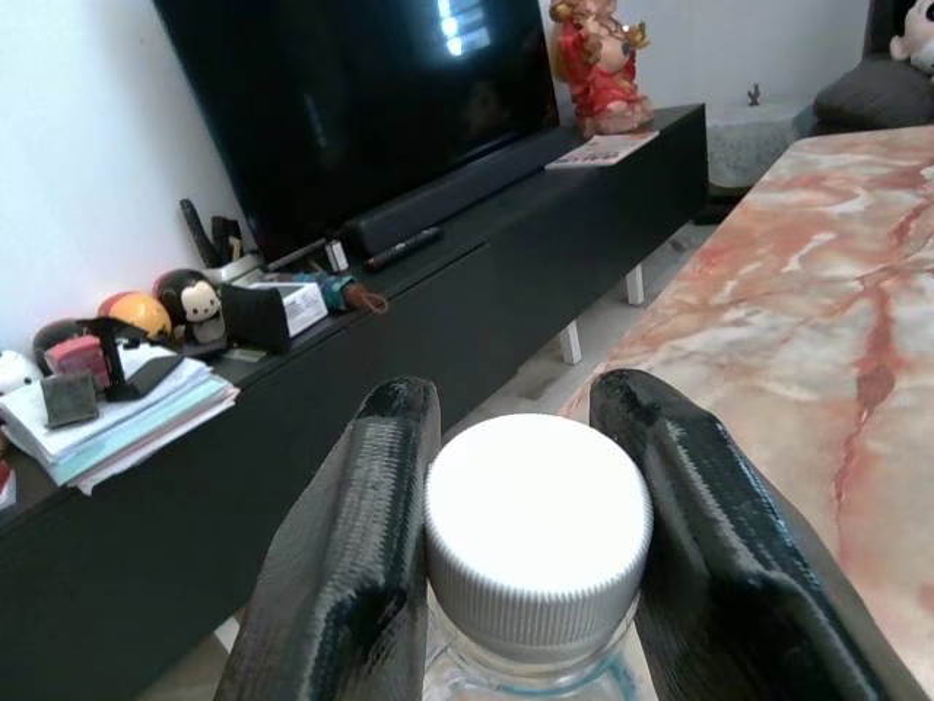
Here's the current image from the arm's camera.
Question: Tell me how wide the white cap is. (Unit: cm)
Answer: roughly 2.6 cm

